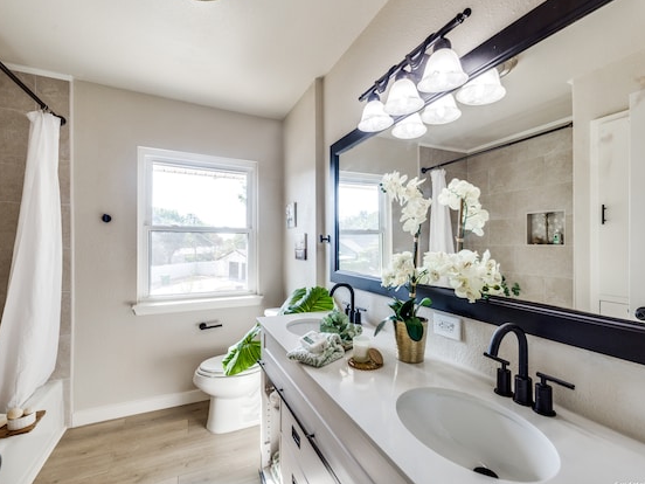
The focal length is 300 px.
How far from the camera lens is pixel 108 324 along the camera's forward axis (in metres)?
2.38

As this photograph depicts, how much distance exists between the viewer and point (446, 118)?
115cm

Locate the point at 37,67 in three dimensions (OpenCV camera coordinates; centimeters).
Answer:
(-189, -117, 215)

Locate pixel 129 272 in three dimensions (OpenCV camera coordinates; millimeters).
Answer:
(-1472, 236, 2437)

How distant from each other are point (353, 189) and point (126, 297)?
193 centimetres

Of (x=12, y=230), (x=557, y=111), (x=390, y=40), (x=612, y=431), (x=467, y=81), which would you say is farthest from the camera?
(x=12, y=230)

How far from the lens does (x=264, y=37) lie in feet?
5.87

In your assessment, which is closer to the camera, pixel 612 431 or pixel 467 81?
pixel 612 431

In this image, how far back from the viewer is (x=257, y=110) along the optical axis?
271 cm

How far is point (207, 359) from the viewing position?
2.61 metres

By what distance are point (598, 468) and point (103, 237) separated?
9.35 feet

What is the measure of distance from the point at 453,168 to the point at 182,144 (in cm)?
226

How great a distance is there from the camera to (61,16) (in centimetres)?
167

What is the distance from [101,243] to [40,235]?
0.47m

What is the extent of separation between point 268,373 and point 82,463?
4.43 feet

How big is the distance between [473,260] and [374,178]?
32.7 inches

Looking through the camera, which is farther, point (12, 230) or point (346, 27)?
point (12, 230)

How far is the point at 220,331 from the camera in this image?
2682mm

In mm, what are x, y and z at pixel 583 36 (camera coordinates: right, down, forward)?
(668, -523, 726)

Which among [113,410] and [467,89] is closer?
[467,89]

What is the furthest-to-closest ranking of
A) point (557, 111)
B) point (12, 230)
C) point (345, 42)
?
point (12, 230), point (345, 42), point (557, 111)

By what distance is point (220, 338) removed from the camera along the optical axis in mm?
2687

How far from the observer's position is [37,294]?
1877mm
